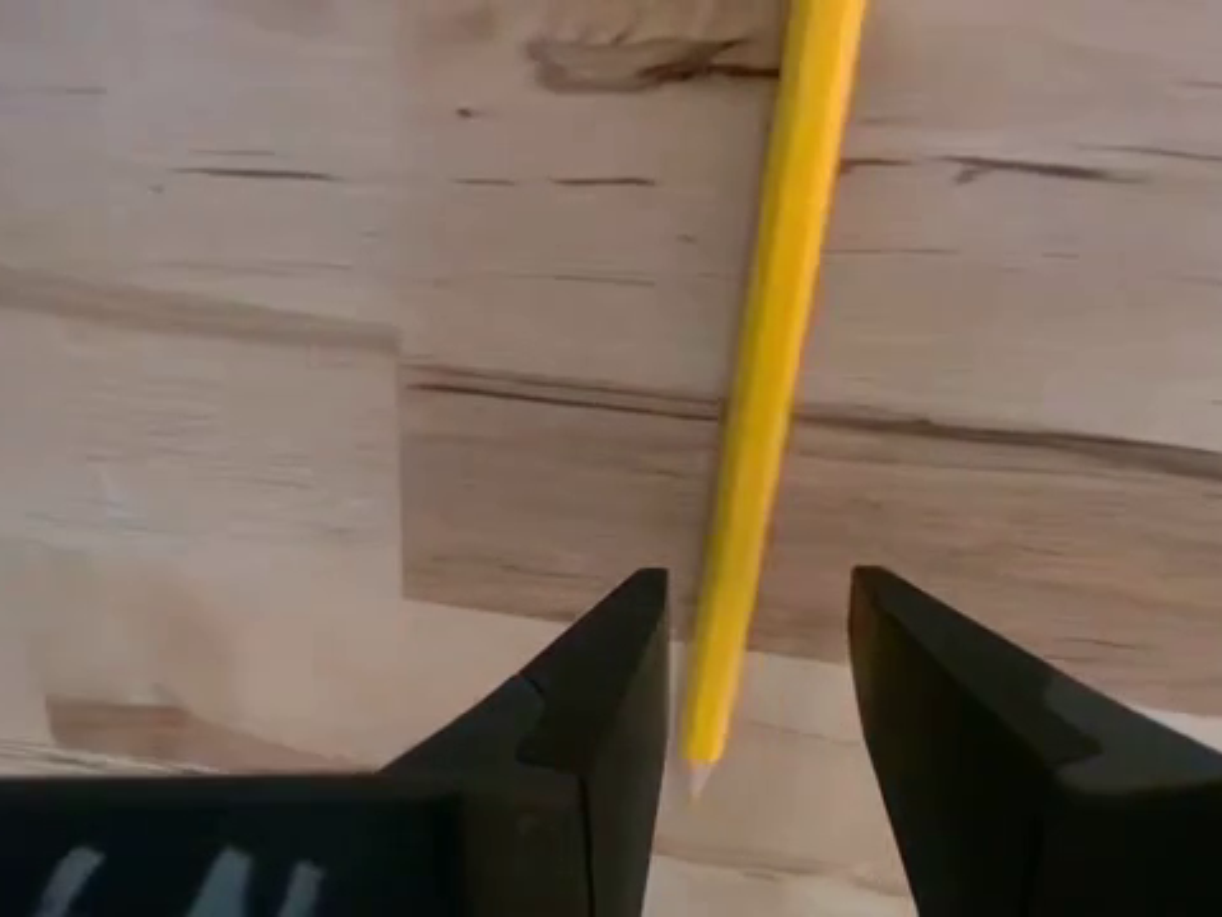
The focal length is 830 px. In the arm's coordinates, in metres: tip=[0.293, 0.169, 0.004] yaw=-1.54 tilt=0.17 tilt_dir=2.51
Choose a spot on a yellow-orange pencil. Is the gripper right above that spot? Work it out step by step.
Yellow-orange pencil: pixel (770, 383)
Going straight down, the gripper lands at: (774, 550)
Error right in the picture ~ -0.002 m
Error up in the picture ~ 0.026 m
Picture right, in the arm's axes = (cos(yaw), sin(yaw)) = (cos(-1.54), sin(-1.54)) = (0.031, -1.000)
Picture up, in the arm's axes = (-sin(yaw), cos(yaw)) = (1.000, 0.031)
Move = error right * picture right + error up * picture up = -0.002 * (0.031, -1.000) + 0.026 * (1.000, 0.031) = (0.026, 0.003) m
New position = tip + move = (0.293, 0.169) + (0.026, 0.003) = (0.319, 0.172) m
Distance to move = sqrt(0.026**2 + 0.003**2) = 0.026 m
Lined up (within 0.02 m)? 0.026 >= 0.02, so no
